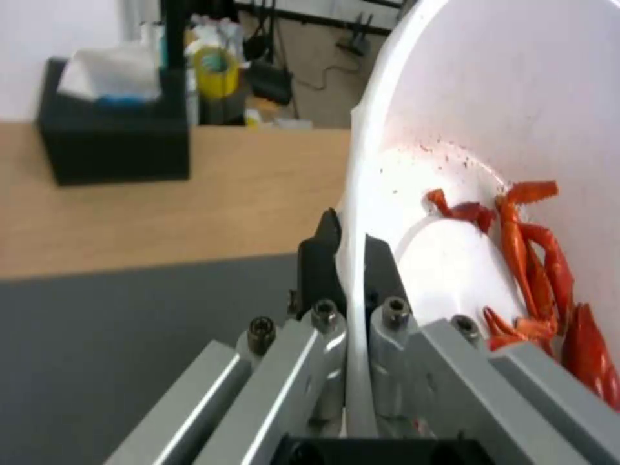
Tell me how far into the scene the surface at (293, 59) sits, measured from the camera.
98.5 in
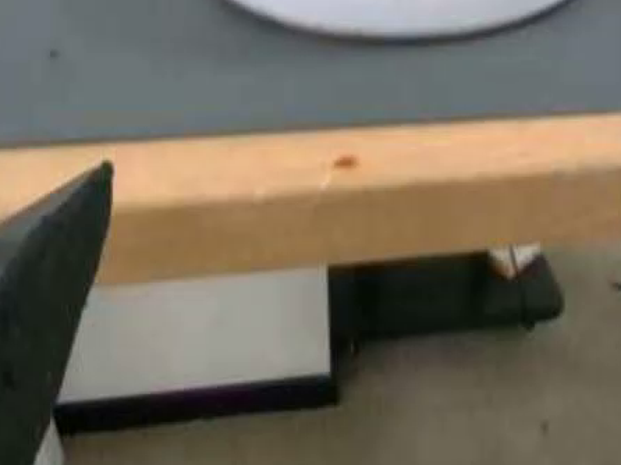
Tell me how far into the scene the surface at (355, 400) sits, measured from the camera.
45.8 in
